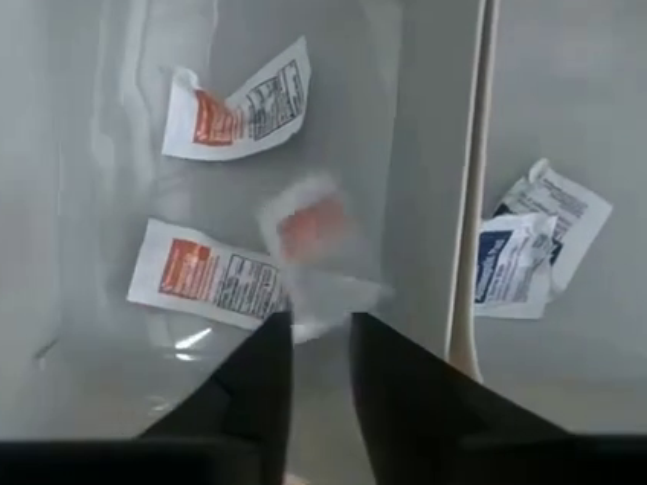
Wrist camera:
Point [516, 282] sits 19.7 centimetres from the camera.
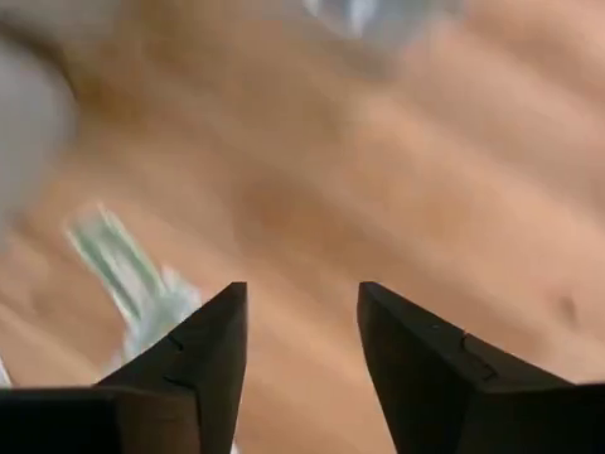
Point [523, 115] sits 20.8 centimetres from the camera.
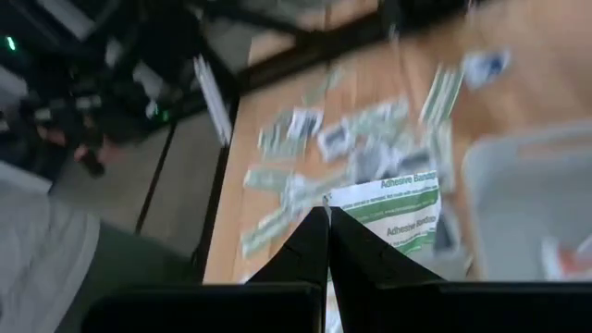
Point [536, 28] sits 36.5 centimetres from the camera.
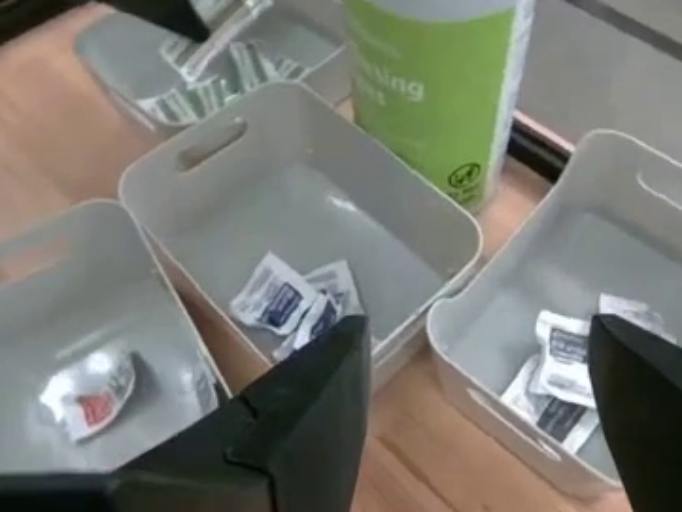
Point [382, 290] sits 41.8 centimetres from the camera.
